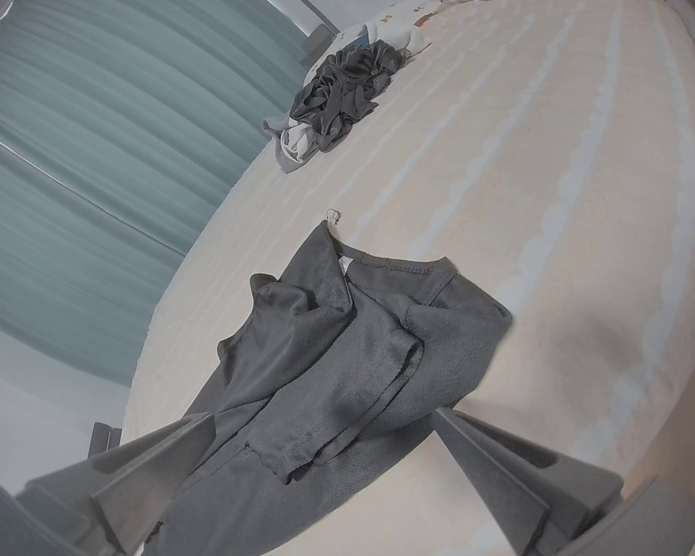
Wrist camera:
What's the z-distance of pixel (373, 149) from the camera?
0.301 m.

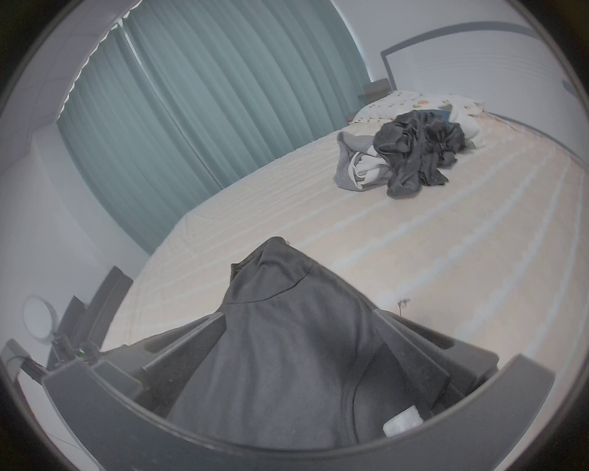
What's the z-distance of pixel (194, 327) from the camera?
0.064 m.

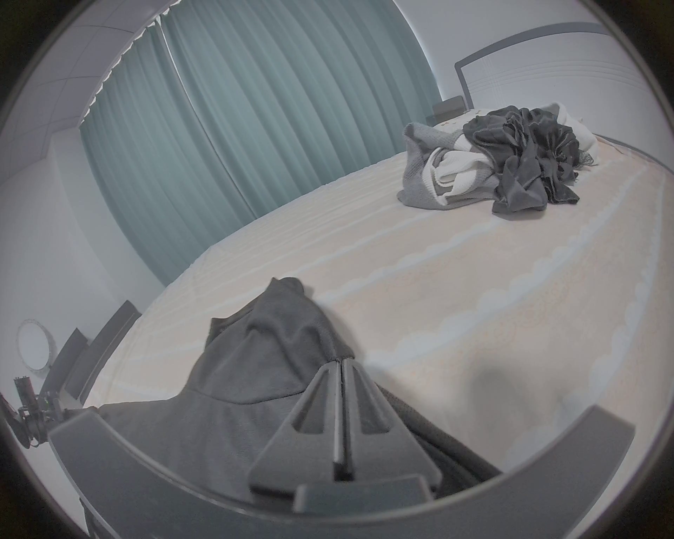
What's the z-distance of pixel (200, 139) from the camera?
1.012 m.

